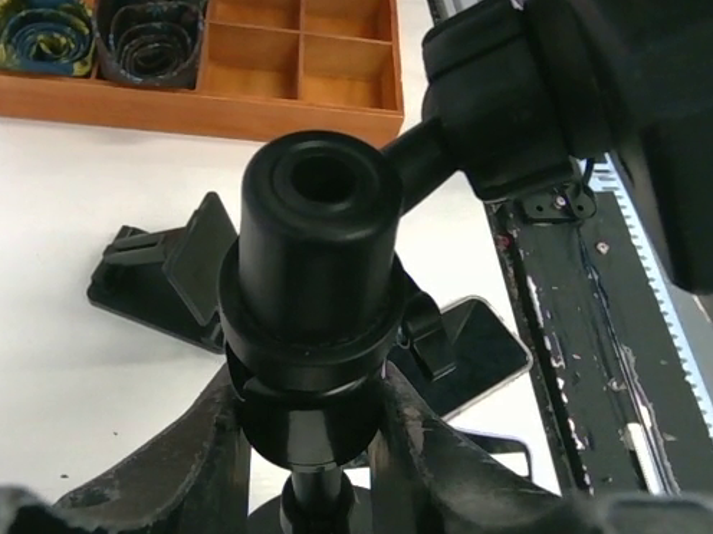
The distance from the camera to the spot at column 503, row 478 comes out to 8.2cm.
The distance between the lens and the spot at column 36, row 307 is 43.9cm.
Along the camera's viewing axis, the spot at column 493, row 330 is 49.2cm out.
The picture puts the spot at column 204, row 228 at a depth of 39.7cm.
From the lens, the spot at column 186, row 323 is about 44.6cm away.
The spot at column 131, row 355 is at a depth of 43.6cm.
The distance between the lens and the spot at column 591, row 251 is 56.1cm.
